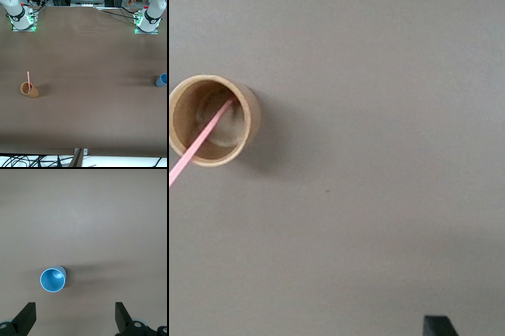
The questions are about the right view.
Input: Checking: how far is point (447, 188) from my camera right now? No need to be exact.
Output: 61 centimeters.
Input: Depth to point (320, 114), please. No need to be exact.
Output: Roughly 58 centimeters.
Input: what is distance of point (351, 257) to the camera
No need to be exact.
Output: It's 61 centimeters away.
